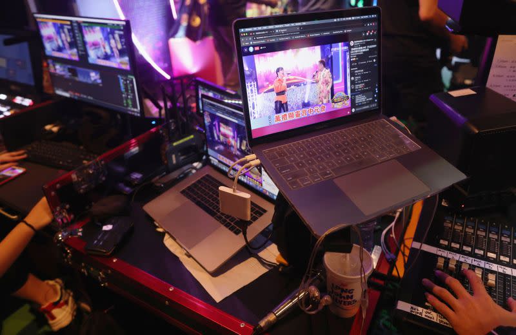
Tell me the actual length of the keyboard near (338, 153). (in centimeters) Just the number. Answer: 25.2
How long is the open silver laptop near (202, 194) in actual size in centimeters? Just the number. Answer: 35.8
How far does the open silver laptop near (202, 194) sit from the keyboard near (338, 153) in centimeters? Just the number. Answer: 35.8
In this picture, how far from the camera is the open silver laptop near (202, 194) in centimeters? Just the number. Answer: 105.5
